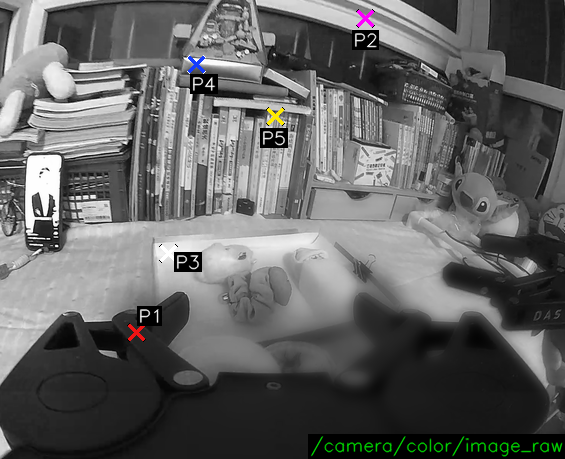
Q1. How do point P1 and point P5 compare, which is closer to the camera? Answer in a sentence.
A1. Looking at point P1 and point P5, the camera sits closer to point P1.

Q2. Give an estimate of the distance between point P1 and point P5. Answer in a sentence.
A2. The real-world distance between point P1 and point P5 is approximately 54.0 centimeters.

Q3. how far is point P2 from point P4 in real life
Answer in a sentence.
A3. Measured in 3D, the distance from point P4 to point P2 is 52.2 centimeters.

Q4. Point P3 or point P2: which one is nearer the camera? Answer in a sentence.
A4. Looking at point P3 and point P2, what sits nearer the lens is point P3.

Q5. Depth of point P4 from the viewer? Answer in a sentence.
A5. Looking through the camera, point P4 is about 45.4 centimeters away.

